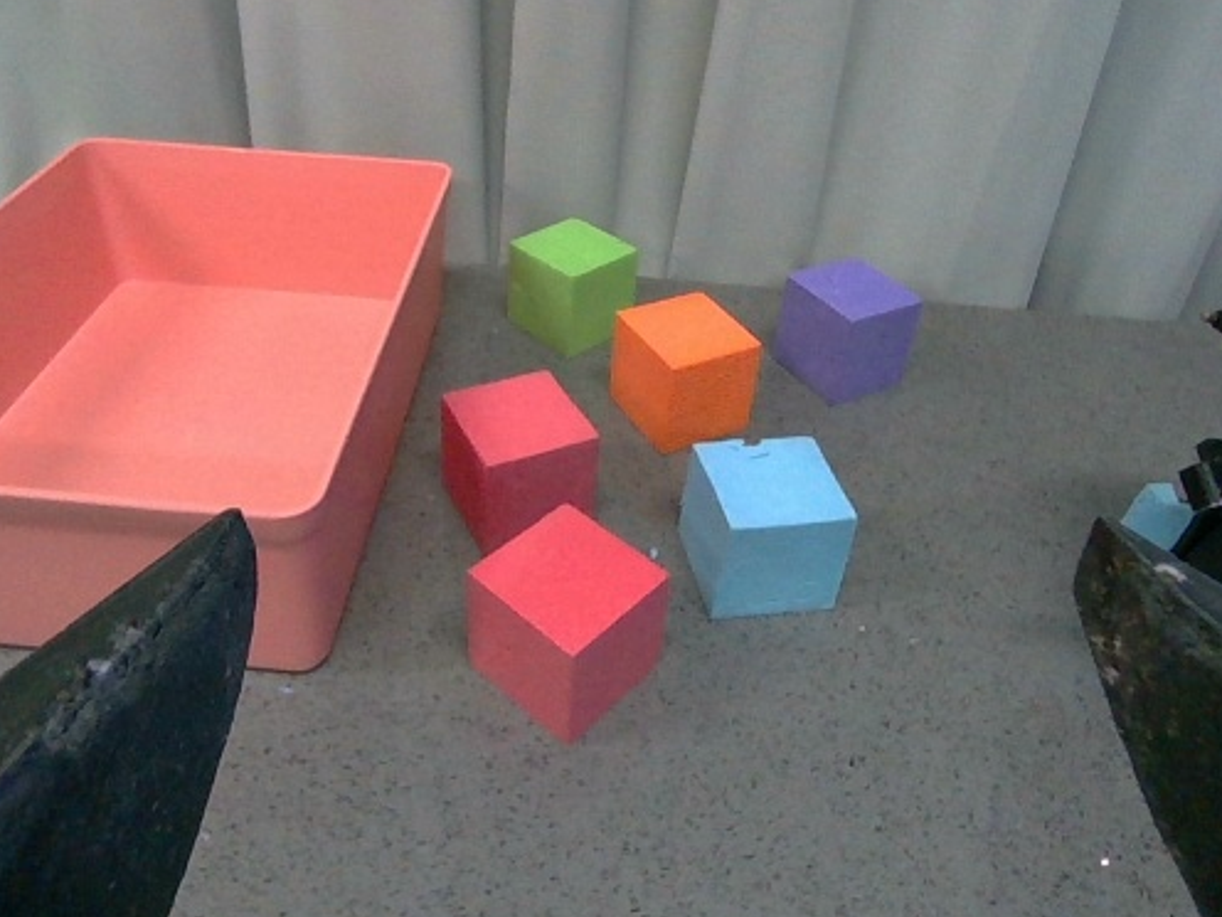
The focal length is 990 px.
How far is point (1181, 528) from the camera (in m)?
0.40
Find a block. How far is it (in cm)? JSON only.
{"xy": [565, 607], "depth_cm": 38.5}
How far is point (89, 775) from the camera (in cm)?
7.1
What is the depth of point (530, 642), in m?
0.38
